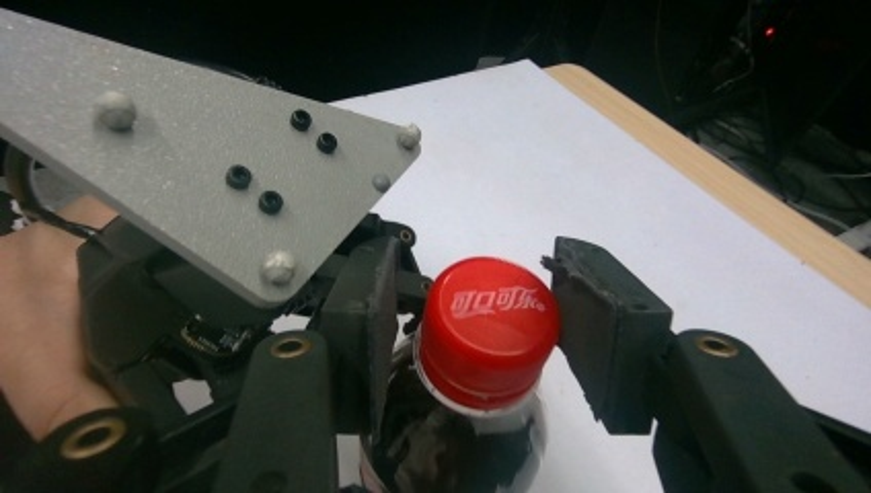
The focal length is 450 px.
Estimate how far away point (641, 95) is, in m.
1.438
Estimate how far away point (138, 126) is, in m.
0.063
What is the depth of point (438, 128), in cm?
48.0
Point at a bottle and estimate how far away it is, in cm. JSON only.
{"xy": [459, 442], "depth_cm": 11.3}
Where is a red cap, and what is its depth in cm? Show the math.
Pixel: (487, 335)
Edges: (451, 398), (517, 266)
Span in pixels = √((517 - 451)² + (398 - 266)²) = 148 px
Real span ≈ 3.5 cm
Depth = focal length × real span / span in pixels = 450 × 3.5 / 148 = 10.6 cm
